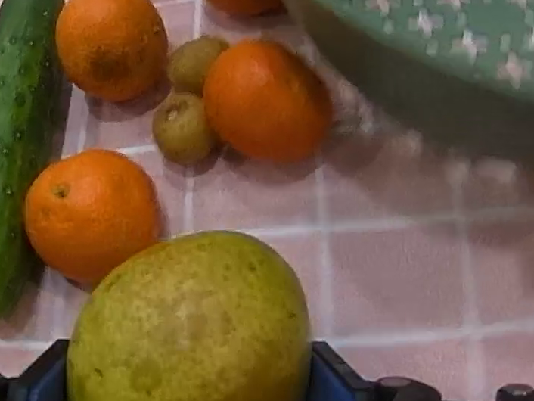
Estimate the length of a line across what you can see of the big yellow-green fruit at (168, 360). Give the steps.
Real size ≈ 5.2 cm
Endpoints: (66, 360), (309, 360)
Size in pixels = 309 - 66 = 243 px
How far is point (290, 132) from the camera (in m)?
0.176
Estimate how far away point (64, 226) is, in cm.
17.8
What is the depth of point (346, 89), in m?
0.206
